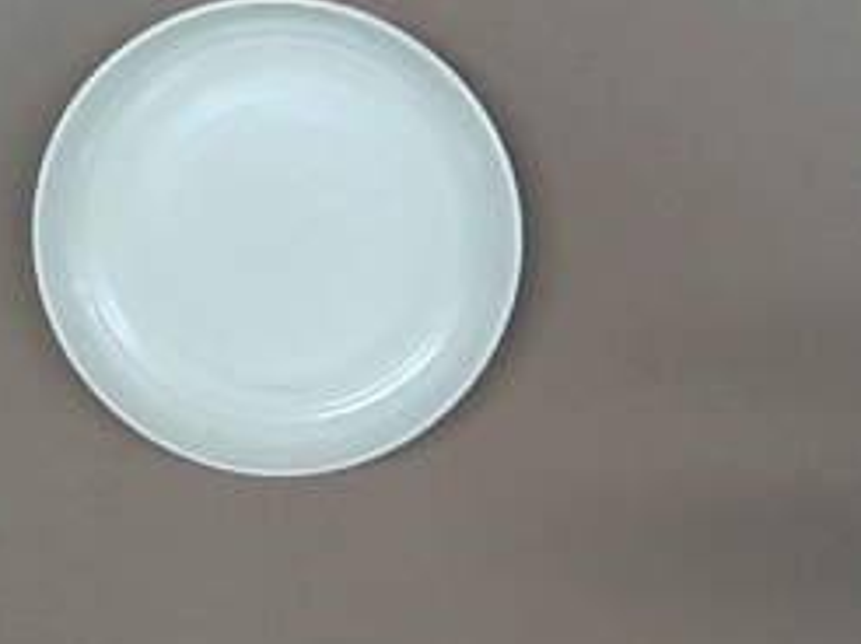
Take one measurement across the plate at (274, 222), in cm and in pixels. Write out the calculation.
Physical size ≈ 19.9 cm
Opposite edges: (33, 236), (519, 236)
Apparent size = 519 − 33 = 486 px
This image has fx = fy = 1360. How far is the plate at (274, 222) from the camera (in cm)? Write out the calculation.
Distance from the camera = focal length × physical size / apparent size = 1360 × 19.9 / 486 = 55.7 cm
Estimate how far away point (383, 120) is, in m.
0.559
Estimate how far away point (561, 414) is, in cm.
58.9
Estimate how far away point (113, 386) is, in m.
0.571
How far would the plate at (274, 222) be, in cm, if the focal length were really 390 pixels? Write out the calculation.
Distance from the camera = focal length × physical size / apparent size = 390 × 19.9 / 486 = 16.0 cm
